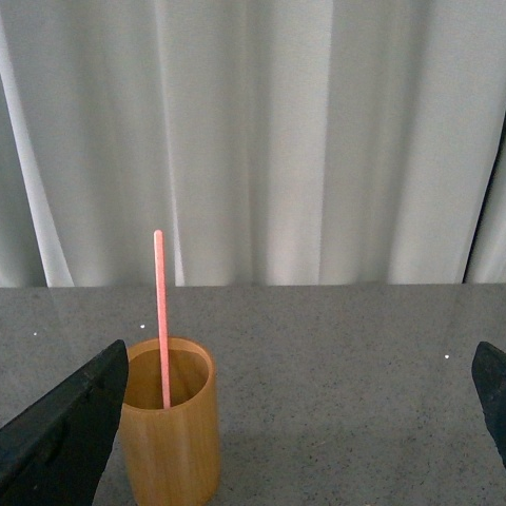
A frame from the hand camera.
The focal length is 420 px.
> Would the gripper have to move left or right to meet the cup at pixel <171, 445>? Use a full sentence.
To center on the cup at pixel <171, 445>, the arm must translate left.
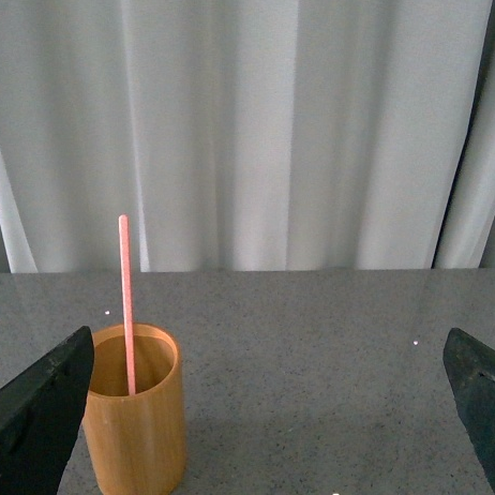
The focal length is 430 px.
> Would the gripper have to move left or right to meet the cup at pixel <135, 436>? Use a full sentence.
To center on the cup at pixel <135, 436>, the arm must translate left.
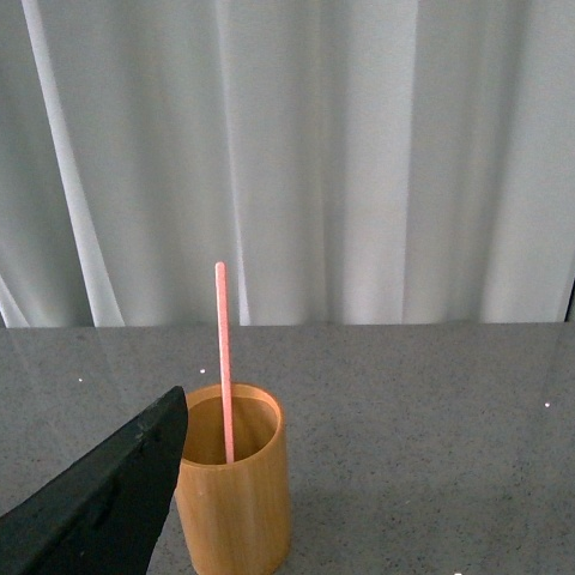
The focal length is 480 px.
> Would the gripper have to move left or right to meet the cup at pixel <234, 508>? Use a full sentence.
To center on the cup at pixel <234, 508>, the arm must translate left.
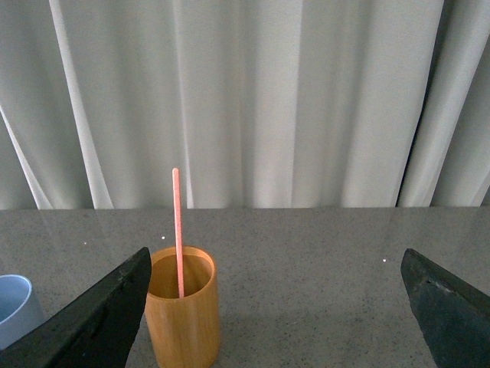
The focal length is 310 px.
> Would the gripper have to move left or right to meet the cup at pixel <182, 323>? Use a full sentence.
To center on the cup at pixel <182, 323>, the arm must translate left.
